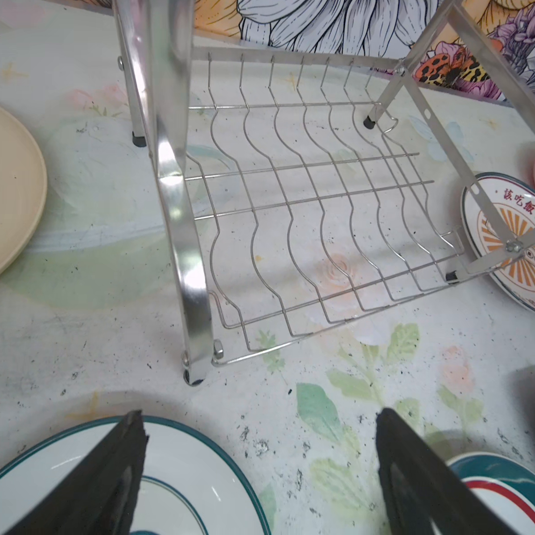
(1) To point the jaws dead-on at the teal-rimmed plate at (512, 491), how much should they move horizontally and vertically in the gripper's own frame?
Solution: right 0.216 metres; down 0.195 metres
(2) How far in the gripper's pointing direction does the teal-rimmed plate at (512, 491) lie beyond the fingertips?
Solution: 0.083 metres
